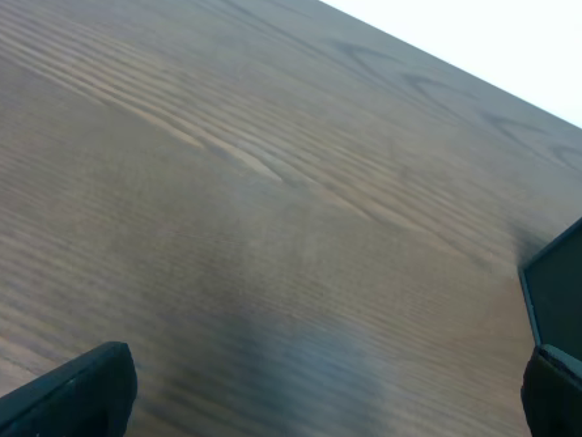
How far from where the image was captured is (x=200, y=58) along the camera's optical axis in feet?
1.267

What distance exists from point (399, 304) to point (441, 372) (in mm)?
49

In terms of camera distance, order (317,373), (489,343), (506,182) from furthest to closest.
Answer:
(506,182) > (489,343) > (317,373)

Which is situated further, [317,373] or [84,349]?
[317,373]

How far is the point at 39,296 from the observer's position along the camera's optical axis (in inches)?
8.57

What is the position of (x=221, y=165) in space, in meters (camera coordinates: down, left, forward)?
(-0.038, 0.049, 0.311)

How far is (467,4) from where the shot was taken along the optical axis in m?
0.534

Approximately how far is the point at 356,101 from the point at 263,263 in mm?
229

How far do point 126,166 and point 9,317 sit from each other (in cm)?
11.3

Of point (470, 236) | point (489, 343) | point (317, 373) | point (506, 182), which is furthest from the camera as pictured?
point (506, 182)

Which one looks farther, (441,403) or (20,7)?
(20,7)

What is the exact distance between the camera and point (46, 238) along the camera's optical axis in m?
0.237

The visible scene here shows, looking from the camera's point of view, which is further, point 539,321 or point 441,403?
point 539,321

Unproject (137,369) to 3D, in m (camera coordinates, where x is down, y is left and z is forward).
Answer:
(0.072, 0.073, 0.209)

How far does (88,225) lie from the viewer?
0.818 ft

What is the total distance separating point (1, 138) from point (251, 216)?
0.515ft

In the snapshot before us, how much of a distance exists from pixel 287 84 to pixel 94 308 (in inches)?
10.59

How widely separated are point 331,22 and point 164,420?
482 mm

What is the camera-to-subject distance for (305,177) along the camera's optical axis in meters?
0.330

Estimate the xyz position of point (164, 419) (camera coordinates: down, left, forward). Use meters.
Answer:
(0.092, 0.058, 0.199)

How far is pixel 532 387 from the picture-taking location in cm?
8.7

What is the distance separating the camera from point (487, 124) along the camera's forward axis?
485 millimetres

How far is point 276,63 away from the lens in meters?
0.423
